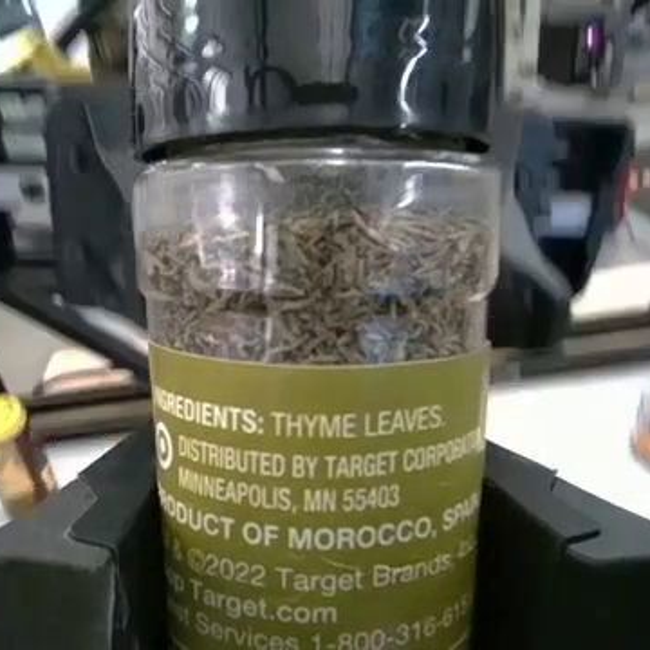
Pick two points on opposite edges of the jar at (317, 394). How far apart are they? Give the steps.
Actual size: about 4.0 cm
Opposite edges: (153, 396), (484, 393)
Size in pixels = sqrt((484 - 153)^2 + (396 - 393)^2) = 331 px
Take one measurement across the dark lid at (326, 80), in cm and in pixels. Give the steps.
Actual size: about 4.4 cm
Opposite edges: (132, 80), (499, 80)
Size in pixels = 499 - 132 = 367 px
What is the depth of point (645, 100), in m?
3.493
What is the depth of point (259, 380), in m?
0.062
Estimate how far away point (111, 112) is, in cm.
14.2
